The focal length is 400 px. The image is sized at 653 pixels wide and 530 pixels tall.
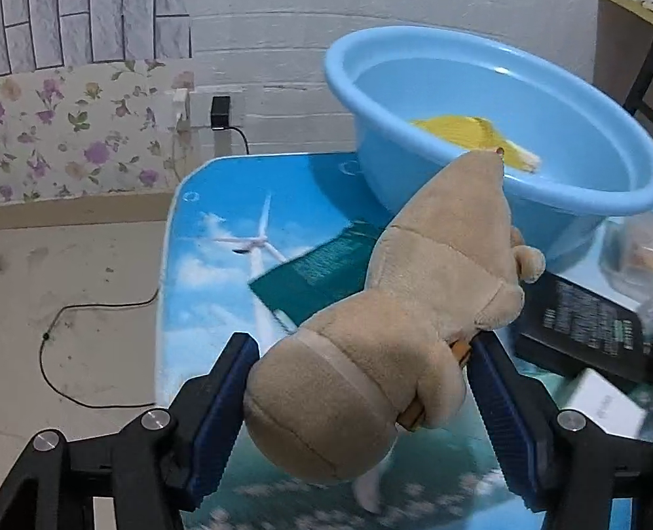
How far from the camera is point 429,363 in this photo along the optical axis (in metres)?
0.101

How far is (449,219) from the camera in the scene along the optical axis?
114 mm

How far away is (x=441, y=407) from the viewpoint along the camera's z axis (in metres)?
0.101

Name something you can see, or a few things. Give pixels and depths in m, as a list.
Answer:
- desk [201,268]: 0.236 m

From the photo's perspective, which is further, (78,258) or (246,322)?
(78,258)

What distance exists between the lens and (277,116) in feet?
2.719

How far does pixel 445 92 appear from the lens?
33.4cm

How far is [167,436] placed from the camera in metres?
0.073

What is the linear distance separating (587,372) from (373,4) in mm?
737

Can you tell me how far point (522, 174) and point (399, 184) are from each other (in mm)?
81

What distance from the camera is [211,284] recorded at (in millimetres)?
229

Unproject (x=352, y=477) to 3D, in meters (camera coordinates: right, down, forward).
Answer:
(0.006, 0.056, 0.095)

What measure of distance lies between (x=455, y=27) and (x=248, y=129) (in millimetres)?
500

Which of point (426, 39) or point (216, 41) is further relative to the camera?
point (216, 41)

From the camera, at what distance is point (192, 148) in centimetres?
85.8

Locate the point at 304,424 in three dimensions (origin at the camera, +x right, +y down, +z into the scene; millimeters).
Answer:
(-6, 38, 90)

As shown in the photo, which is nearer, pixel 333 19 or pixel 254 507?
pixel 254 507

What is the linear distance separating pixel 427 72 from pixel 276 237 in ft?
0.680
